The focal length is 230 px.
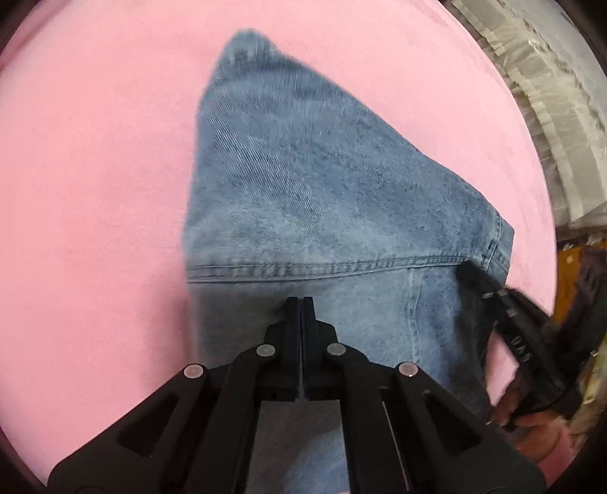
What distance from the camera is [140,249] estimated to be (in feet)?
0.475

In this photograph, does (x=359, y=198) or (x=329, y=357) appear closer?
(x=329, y=357)

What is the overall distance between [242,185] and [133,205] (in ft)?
0.300

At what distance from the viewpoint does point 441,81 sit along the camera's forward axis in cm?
29.7

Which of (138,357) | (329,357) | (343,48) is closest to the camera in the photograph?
(329,357)

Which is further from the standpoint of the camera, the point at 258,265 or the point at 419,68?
the point at 419,68

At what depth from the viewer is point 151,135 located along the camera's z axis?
0.153 meters

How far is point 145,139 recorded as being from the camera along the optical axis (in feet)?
0.497

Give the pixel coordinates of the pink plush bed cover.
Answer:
[95,171]

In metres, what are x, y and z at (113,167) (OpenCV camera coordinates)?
(-0.160, -0.067, 0.143)

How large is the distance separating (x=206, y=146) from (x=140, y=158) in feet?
0.198

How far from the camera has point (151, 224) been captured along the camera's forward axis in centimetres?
14.9

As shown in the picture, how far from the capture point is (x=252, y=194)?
154mm

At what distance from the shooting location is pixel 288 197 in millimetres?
156

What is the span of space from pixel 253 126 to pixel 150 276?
13.8cm

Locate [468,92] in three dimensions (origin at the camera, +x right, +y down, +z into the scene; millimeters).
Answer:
(370, -335, 323)

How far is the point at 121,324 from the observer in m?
0.136
